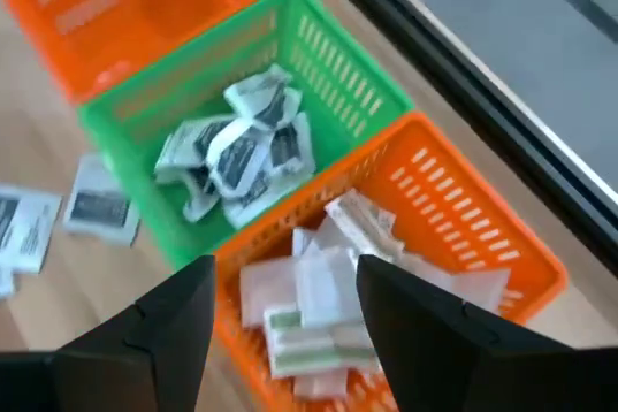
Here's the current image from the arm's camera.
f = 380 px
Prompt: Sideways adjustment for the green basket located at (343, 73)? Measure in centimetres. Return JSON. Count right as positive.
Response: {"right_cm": 4.2}

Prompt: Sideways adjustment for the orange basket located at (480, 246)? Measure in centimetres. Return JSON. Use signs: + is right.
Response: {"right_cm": 11.5}

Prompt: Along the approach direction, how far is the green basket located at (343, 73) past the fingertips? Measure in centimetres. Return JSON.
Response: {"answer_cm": 14.4}

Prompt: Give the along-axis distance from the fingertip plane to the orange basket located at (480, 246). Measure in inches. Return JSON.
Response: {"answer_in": 3.6}

